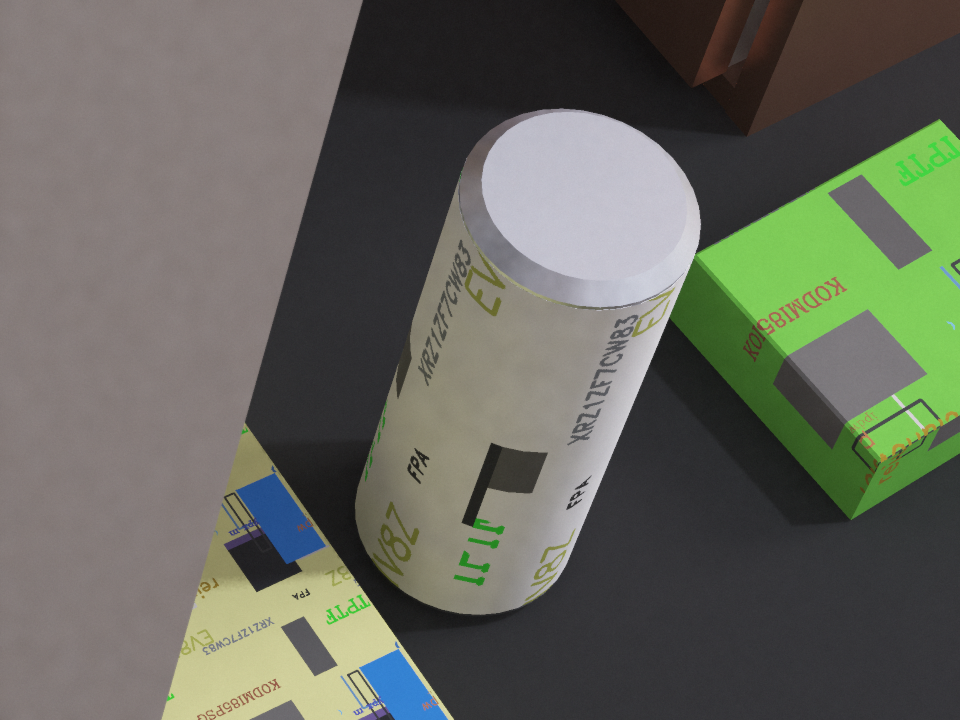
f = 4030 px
> Which of the can located at (524, 358) and point (432, 236) is at the greater distance from the camera?
That would be point (432, 236).
> Which of the box located at (846, 319) and point (141, 71) is at the greater distance from the camera?
That would be the box located at (846, 319).
> From the camera, how far is point (710, 34)?
Its depth is about 102.9 centimeters.
> Report the depth value at point (855, 415).
Point (855, 415) sits about 97.6 centimeters away.
> Guess how far point (779, 388) is from the lens.
About 99.0 centimeters from the camera.
> Find the distance between point (546, 572) and the camera.
The depth is 94.4 centimeters.
> Compute the depth of point (479, 521) in camera coordinates.
91.5 centimeters or so.
